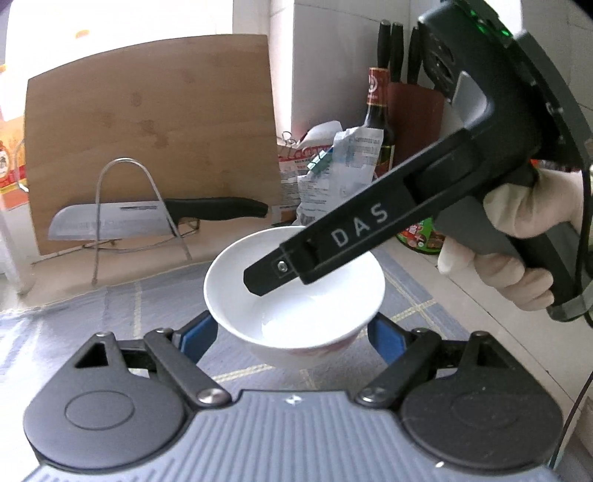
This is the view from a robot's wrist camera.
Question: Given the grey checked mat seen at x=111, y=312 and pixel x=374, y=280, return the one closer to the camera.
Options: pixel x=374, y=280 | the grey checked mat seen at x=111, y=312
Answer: pixel x=374, y=280

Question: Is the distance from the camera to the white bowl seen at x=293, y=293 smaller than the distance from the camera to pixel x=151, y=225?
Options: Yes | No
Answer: Yes

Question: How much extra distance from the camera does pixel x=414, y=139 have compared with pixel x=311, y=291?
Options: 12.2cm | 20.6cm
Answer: 20.6cm

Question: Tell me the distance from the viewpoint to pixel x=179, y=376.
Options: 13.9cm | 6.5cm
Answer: 6.5cm

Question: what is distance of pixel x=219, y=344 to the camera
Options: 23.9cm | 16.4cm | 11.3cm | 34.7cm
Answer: 23.9cm

